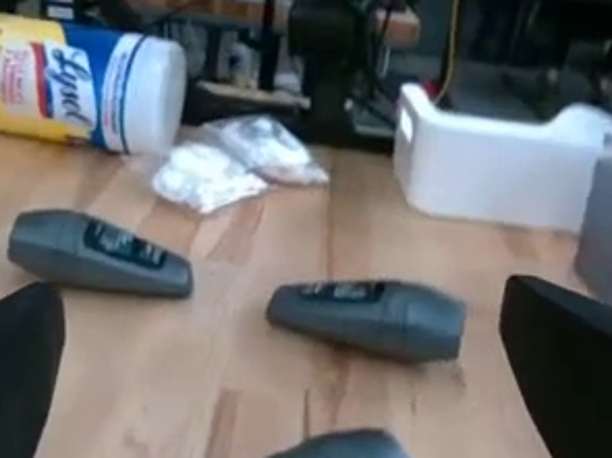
I need the length of the white packet located at <249, 135>. I need it in metres.
0.099 m
How far is the white packet located at <249, 135> from where the picture was taken (metres)?
0.595 m
